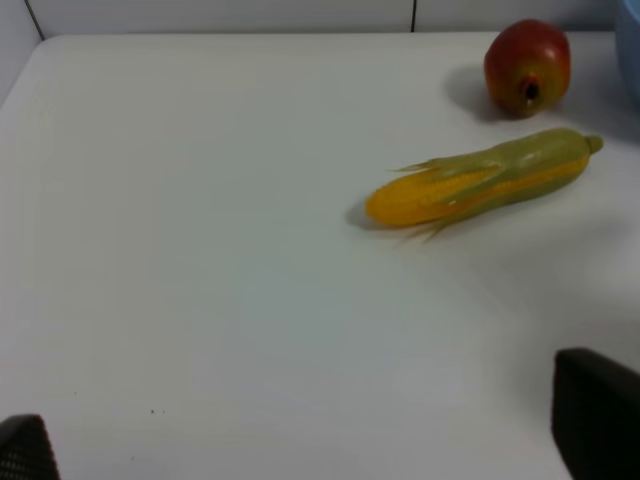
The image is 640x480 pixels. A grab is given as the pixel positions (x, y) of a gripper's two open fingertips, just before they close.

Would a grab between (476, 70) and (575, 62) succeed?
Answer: Yes

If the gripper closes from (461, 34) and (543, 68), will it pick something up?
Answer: No

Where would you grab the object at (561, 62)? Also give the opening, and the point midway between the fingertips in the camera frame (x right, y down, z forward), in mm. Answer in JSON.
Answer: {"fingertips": [[470, 60], [583, 80]], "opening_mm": 89, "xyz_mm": [161, -139, 492]}

